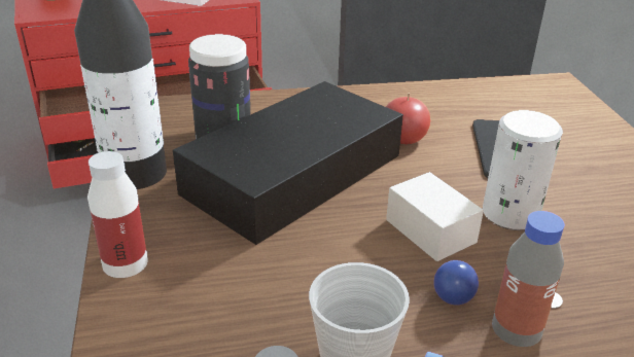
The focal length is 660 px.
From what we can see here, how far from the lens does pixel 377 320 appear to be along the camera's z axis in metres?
0.583

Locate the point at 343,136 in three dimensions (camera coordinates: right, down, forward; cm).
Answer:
(3.1, -5.0, 78.5)

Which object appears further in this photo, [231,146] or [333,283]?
[231,146]

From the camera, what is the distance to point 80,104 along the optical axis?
221.2 cm

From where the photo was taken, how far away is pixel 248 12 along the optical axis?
7.134ft

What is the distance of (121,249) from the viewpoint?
25.51 inches

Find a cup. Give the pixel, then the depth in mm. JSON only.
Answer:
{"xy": [357, 309], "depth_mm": 587}

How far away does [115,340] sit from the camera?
1.966 ft

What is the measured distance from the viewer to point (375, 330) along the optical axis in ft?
1.657

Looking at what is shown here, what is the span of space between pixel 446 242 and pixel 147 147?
0.357m

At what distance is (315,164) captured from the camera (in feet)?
2.409

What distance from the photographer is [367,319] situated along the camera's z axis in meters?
0.589

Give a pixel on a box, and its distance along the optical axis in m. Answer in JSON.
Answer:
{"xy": [433, 215], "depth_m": 0.687}

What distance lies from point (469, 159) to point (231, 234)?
337mm

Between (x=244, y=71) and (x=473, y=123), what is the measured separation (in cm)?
33.6

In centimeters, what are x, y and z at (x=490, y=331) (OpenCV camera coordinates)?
(16.2, 14.4, 61.4)

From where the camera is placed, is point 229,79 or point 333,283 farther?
point 229,79

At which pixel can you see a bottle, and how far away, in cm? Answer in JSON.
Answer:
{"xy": [530, 281], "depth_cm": 55.7}

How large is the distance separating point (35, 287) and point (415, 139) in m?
1.334

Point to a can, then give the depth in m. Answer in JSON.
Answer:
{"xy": [521, 168], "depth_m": 0.694}
